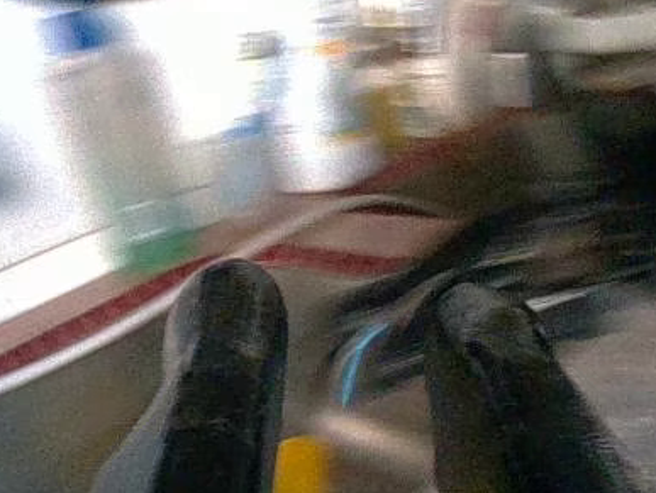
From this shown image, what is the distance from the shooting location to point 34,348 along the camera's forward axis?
0.46 m

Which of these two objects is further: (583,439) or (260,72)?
(260,72)

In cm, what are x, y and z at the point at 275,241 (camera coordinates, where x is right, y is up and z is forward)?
(-4.2, 0.4, 55.1)

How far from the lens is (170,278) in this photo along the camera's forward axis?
53.1 centimetres

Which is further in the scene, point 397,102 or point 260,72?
point 397,102

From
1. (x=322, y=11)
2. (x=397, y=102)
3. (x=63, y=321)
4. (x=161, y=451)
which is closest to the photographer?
(x=161, y=451)

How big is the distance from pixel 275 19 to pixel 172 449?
0.58 meters

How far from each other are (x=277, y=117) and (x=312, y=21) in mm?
91

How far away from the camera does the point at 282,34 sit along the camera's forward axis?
608 millimetres

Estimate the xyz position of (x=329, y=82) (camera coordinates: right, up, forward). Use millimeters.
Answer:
(2, 147, 626)

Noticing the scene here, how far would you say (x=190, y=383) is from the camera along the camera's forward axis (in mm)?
70

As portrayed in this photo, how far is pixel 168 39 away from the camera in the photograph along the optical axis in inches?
23.59

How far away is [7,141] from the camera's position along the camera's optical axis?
1.675 ft

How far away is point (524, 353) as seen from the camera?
78 mm

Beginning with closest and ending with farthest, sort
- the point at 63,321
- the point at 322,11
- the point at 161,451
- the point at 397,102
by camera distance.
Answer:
the point at 161,451
the point at 63,321
the point at 322,11
the point at 397,102

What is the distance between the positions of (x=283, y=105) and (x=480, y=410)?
585 mm

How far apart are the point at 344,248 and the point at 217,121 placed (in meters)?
0.21

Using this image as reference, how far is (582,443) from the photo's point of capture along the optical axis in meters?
0.07

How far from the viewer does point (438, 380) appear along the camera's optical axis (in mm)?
88

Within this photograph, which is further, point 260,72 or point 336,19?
point 336,19

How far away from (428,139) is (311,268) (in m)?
0.31

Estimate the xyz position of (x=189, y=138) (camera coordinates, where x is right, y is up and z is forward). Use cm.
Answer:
(-12.5, 9.7, 62.2)

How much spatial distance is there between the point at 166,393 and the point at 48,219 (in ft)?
1.68
